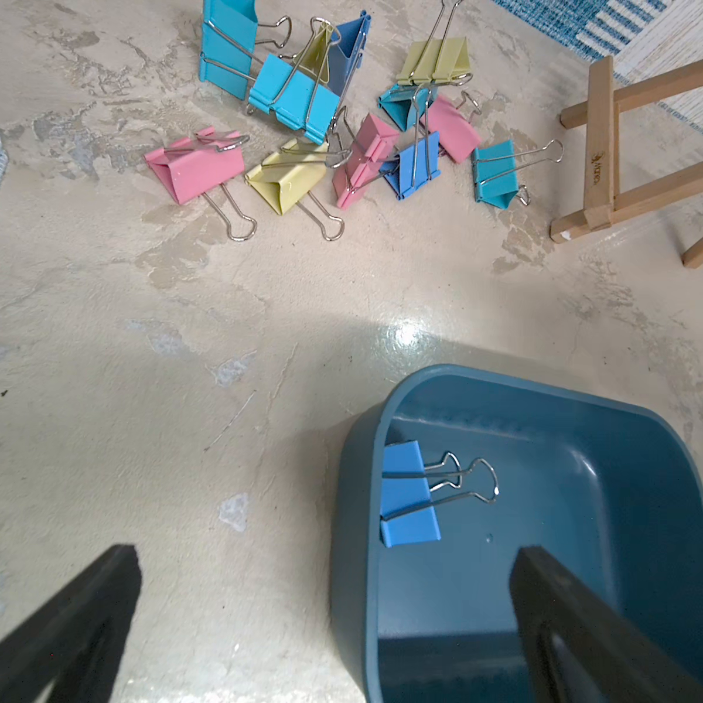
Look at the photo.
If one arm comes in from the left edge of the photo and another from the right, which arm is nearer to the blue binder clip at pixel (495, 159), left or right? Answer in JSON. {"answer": "right"}
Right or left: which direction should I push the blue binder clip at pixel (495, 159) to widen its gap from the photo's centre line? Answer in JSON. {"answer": "right"}
